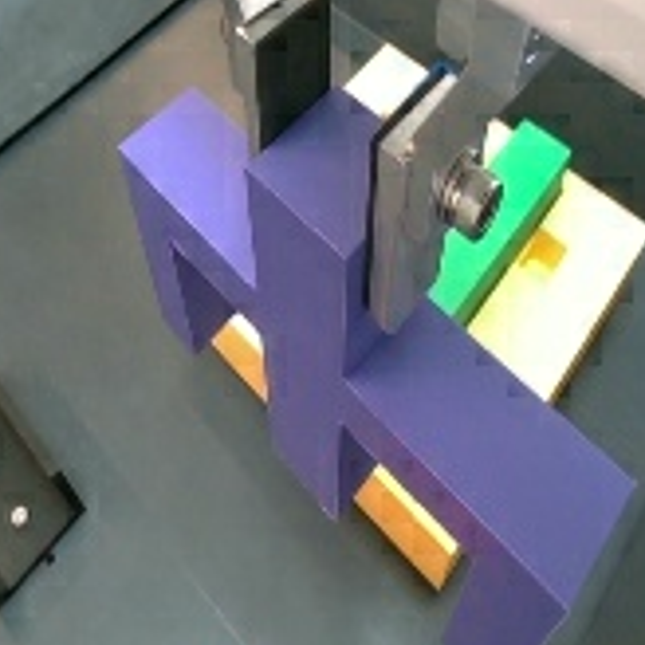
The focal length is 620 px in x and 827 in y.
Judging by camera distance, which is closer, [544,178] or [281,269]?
[281,269]

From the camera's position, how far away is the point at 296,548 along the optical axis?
385mm

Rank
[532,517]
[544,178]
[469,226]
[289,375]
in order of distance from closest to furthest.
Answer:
[469,226]
[532,517]
[289,375]
[544,178]

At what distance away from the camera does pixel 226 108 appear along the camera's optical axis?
22.13 inches

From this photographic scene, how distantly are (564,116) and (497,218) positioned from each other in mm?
161

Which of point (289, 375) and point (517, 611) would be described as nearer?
point (517, 611)

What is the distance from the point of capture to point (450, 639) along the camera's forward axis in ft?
0.623

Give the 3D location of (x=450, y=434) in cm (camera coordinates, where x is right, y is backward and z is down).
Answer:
(3.1, -15.0, 2.1)

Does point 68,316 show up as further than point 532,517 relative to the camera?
Yes

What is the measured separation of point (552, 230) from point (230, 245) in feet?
1.012

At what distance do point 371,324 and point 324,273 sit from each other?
0.070 ft

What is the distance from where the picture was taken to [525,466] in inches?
5.72

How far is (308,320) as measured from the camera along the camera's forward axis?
153mm

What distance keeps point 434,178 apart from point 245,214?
77mm

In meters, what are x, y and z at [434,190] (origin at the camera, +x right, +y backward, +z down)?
(0.022, -0.121, -0.019)

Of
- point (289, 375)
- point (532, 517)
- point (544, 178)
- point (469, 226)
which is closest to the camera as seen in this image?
point (469, 226)

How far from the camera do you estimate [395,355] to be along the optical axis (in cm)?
16.0

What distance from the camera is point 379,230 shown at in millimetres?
127

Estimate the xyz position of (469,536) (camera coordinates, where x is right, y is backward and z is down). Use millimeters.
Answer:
(35, -146, 39)

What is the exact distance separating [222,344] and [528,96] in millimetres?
300

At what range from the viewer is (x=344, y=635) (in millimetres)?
361

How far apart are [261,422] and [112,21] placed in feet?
1.159

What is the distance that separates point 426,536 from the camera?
0.336m
